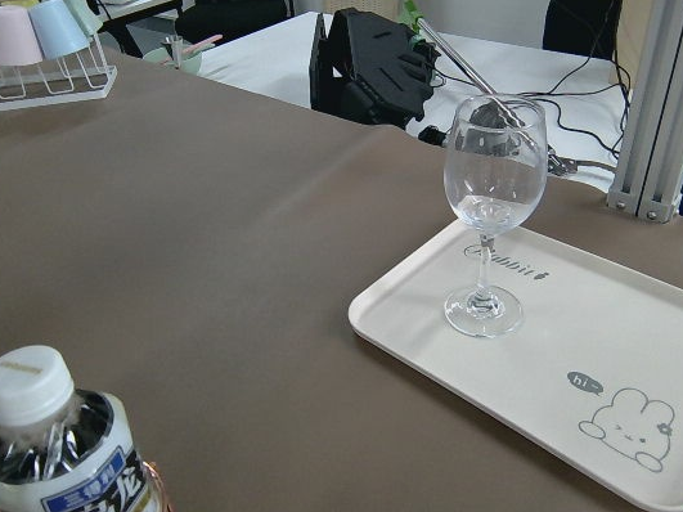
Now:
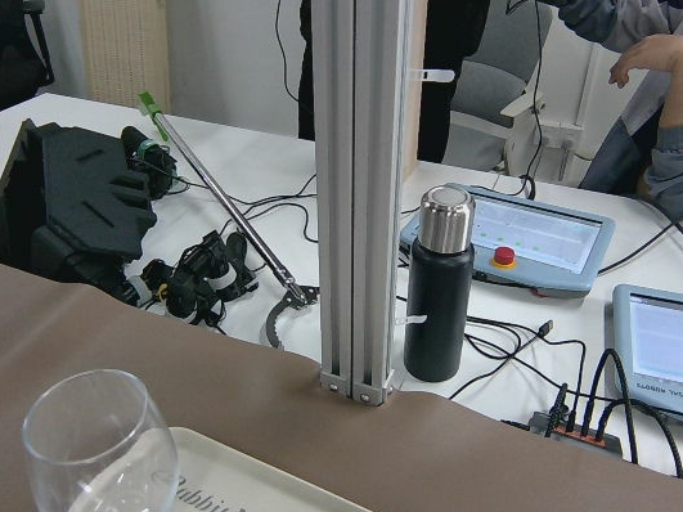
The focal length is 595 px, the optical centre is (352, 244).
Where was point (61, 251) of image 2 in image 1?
[365, 102]
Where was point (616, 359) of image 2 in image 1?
out of view
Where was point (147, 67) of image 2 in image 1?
[378, 5]
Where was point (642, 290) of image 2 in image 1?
out of view
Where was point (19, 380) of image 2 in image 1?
[350, 180]
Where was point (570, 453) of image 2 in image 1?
out of view
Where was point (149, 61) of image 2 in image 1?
out of view
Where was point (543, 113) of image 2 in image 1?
out of view
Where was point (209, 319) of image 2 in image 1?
hidden
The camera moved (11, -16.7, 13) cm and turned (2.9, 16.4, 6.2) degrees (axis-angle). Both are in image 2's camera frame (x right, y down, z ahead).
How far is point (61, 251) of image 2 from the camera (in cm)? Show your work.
Match in image 1: (365, 102)
Lens distortion: small
Without the rotation = (365, 102) rotated by (-2.9, -16.4, -6.2) degrees = (177, 138)
Disparity in x = 177 − 61 = 116 px
Pixels from centre = 177 − 352 = -175 px
Depth = (focal length × move right − pixels from centre × move ahead) / disparity = (595 × 11 − (-175) × 13) / 116 = (6545 − (-2275)) / 116 = 8820 / 116 = 76.0 cm
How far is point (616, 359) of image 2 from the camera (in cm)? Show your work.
Match in image 1: out of view, so can't triangulate
Depth by eye ≈ 56.7 cm
